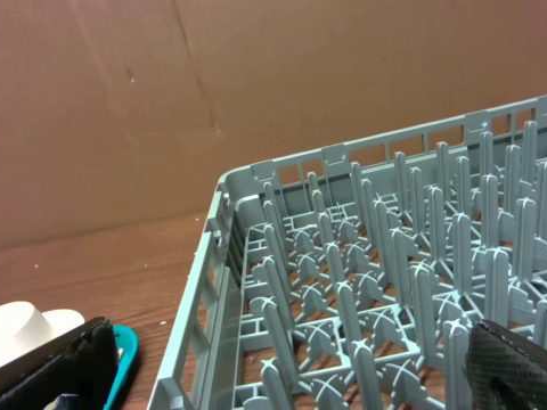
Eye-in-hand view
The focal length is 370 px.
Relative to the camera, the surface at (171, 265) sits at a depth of 51.6 centimetres.
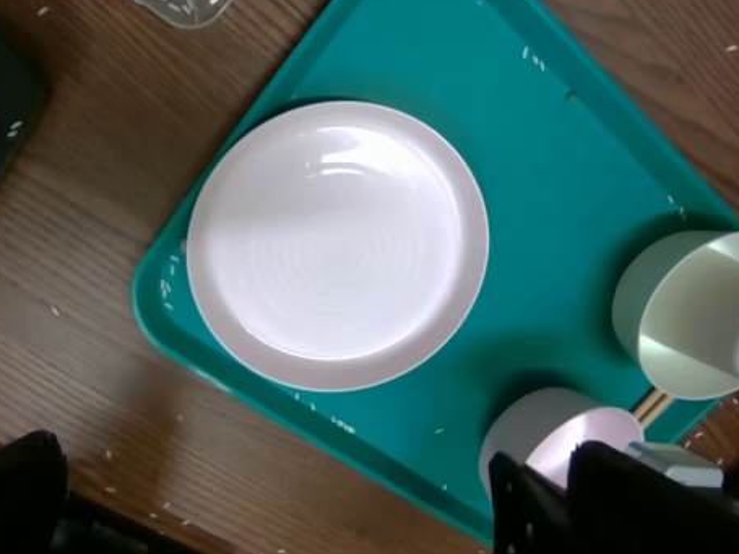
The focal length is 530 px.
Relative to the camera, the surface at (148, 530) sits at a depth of 39.1 centimetres.
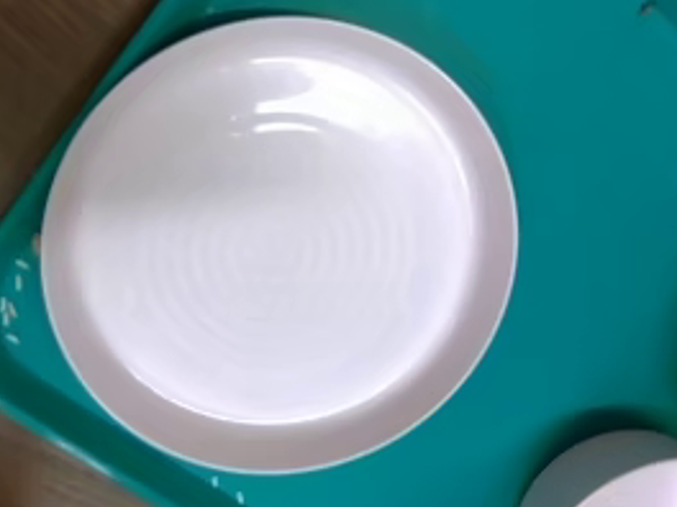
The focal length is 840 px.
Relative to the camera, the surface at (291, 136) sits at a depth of 32.7 centimetres.
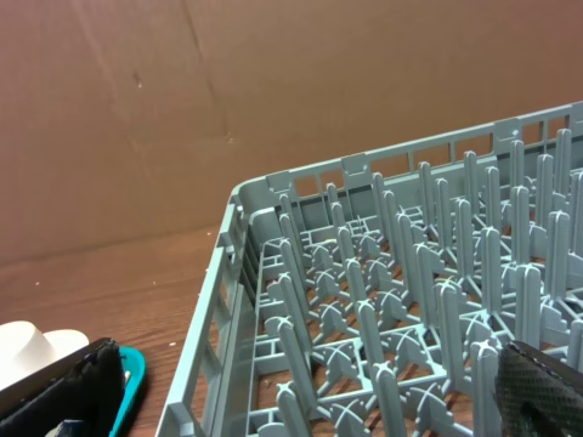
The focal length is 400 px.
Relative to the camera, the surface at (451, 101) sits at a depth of 55.0 centimetres.
